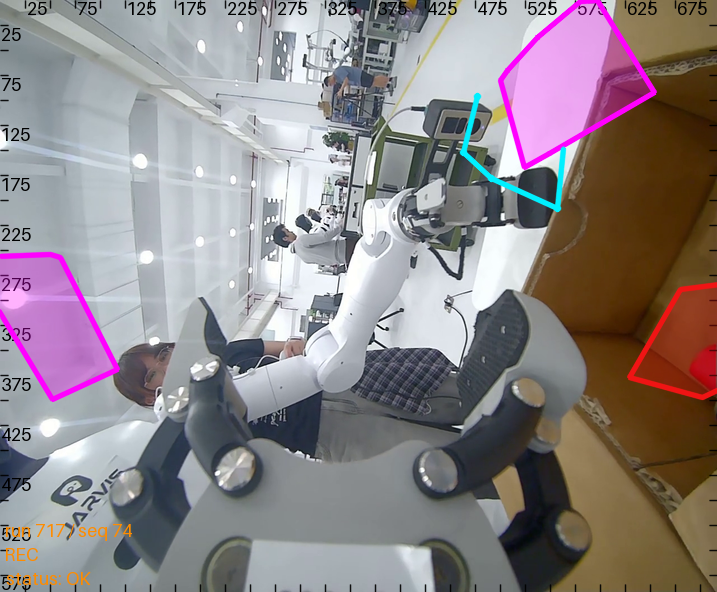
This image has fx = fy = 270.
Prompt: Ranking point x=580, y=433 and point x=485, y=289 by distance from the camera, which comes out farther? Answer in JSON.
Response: {"answer": "point x=485, y=289"}

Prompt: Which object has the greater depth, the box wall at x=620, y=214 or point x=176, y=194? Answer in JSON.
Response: {"answer": "point x=176, y=194"}

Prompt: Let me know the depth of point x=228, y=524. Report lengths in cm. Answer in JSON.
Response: {"answer_cm": 5}

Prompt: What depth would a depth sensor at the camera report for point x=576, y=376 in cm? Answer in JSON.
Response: {"answer_cm": 7}

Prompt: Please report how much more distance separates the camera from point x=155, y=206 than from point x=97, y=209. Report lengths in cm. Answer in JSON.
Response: {"answer_cm": 70}

